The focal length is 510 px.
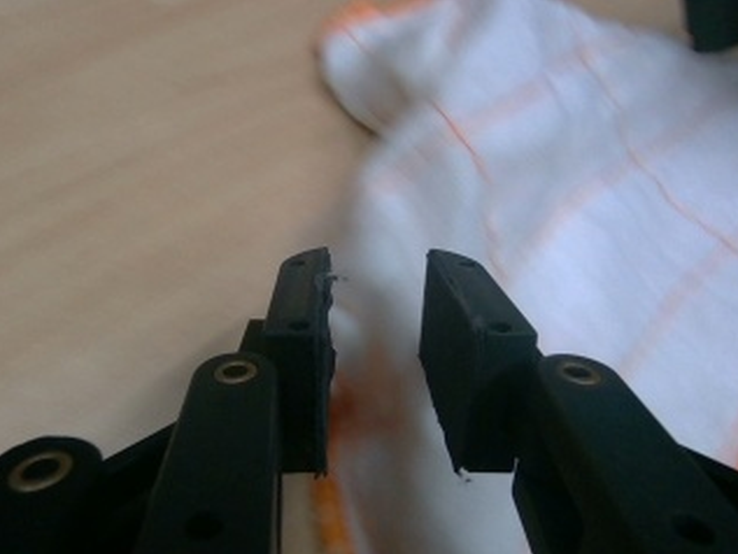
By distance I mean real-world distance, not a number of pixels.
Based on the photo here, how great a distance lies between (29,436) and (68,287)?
0.144ft

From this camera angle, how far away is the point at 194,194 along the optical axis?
0.17 m

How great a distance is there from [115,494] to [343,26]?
20.8 cm

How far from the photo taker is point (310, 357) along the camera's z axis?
7.7cm

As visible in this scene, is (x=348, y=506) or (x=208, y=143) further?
(x=208, y=143)

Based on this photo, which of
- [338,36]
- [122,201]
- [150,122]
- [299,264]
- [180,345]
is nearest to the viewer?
[299,264]

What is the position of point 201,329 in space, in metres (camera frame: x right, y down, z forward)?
(-0.049, 0.015, 0.144)

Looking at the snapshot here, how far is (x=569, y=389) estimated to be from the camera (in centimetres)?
7.0

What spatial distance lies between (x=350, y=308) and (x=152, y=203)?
0.260ft

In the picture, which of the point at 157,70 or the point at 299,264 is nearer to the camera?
the point at 299,264

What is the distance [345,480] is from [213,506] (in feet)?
0.22

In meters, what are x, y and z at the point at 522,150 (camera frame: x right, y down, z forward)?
(0.055, -0.046, 0.187)

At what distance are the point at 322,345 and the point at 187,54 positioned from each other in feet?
0.58

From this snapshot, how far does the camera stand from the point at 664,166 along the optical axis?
0.681 ft

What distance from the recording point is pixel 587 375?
75 mm

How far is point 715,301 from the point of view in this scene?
6.99 inches

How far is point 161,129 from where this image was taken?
0.18 meters

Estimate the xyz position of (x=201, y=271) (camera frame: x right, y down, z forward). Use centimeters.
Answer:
(-5.2, -0.2, 15.4)

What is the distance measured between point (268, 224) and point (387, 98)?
70 millimetres

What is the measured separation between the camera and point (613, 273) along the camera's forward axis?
0.18m

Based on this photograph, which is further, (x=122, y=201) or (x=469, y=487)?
(x=122, y=201)

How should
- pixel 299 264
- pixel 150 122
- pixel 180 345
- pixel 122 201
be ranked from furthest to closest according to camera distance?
pixel 150 122 → pixel 122 201 → pixel 180 345 → pixel 299 264

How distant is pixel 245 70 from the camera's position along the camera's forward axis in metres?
0.21
